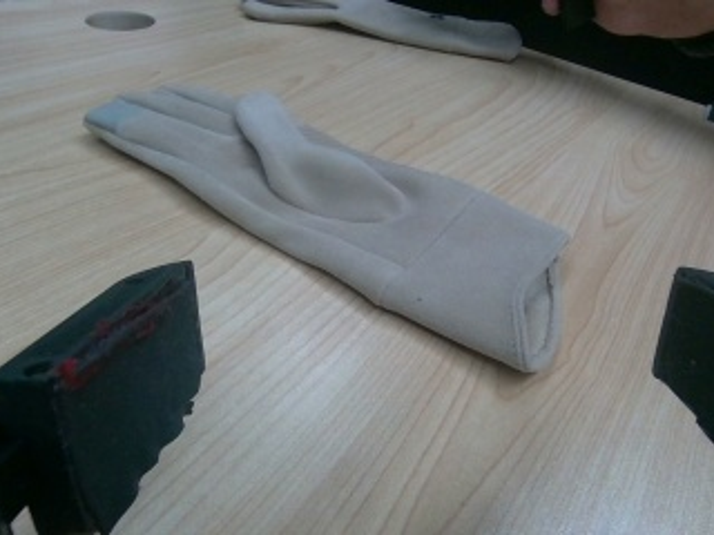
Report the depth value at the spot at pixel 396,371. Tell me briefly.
16.1 cm, roughly.
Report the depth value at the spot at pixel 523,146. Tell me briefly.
29.5 cm, roughly.
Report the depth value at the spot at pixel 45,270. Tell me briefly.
18.1 cm, roughly.
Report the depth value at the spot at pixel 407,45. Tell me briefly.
41.3 cm, roughly.
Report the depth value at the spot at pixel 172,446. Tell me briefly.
13.5 cm, roughly.
